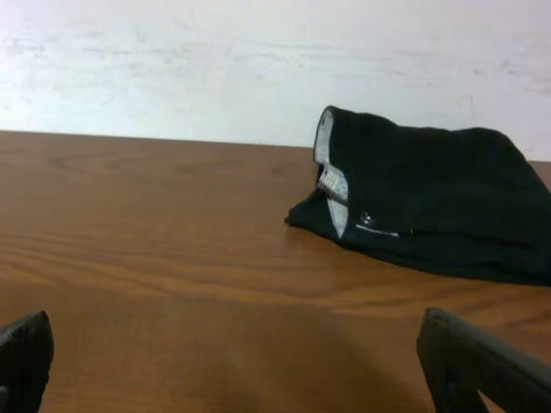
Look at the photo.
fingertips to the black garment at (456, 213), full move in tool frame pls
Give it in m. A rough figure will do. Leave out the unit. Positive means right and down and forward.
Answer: [0.22, 0.09, 0.26]
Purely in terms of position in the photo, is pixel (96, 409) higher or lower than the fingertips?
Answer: lower
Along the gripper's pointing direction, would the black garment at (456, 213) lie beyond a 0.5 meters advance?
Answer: no
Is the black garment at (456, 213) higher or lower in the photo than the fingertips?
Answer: higher
